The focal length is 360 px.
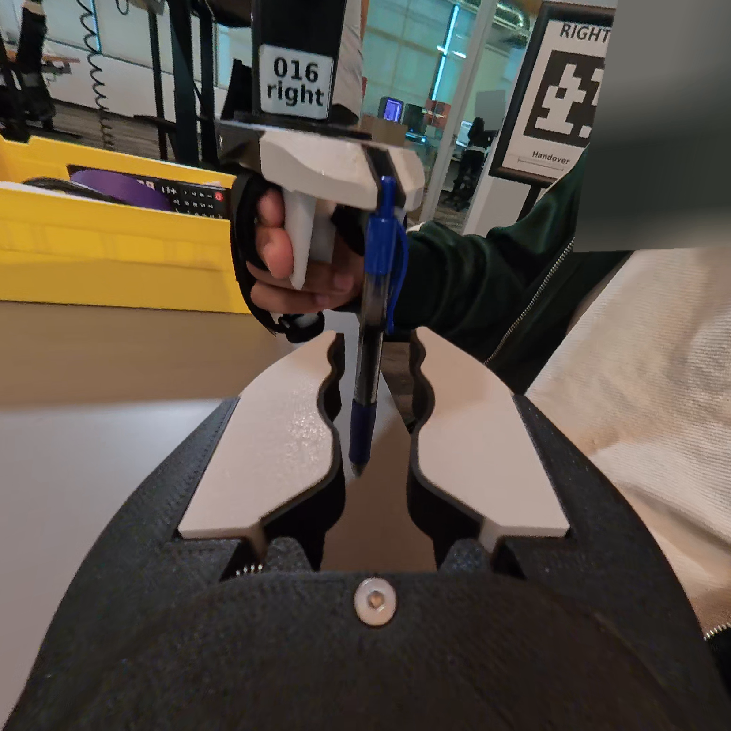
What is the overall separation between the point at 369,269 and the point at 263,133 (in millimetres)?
64

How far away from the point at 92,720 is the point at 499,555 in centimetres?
5.9

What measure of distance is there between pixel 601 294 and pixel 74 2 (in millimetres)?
7139

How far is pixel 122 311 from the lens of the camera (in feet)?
1.171

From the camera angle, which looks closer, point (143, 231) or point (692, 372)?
point (692, 372)

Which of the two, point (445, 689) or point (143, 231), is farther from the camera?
point (143, 231)

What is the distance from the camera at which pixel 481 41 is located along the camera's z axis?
319.2 cm

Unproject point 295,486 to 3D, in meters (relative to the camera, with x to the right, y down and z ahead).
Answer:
(-0.014, 0.024, 0.072)

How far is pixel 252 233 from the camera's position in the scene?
6.34 inches

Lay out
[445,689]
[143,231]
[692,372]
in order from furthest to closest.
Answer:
[143,231] → [692,372] → [445,689]

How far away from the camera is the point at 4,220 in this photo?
285 millimetres

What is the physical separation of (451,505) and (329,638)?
3.0 cm

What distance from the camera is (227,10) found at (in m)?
1.636

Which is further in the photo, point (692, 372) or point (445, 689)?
point (692, 372)

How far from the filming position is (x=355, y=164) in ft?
0.354

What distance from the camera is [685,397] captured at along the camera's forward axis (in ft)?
0.709

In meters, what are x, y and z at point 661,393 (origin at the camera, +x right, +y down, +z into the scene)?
(0.196, 0.018, 0.227)

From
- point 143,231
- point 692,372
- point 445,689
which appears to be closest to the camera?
point 445,689

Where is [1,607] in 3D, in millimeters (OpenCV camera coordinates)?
(-157, 104, 164)

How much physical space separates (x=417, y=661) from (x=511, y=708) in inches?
0.44

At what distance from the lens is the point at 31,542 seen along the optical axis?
0.185 meters

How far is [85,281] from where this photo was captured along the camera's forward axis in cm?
33.3
